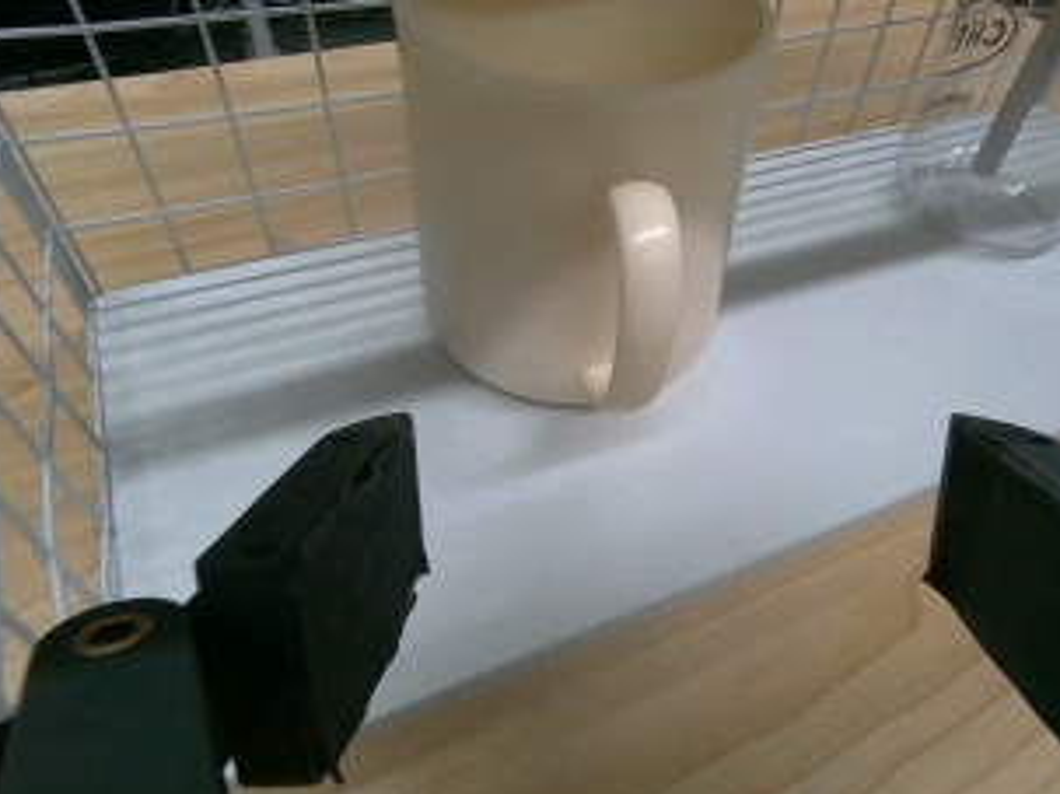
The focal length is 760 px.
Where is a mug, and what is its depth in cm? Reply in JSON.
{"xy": [578, 96], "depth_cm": 13.7}
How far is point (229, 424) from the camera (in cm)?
19.6
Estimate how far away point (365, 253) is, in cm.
24.1
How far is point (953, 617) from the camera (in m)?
0.196
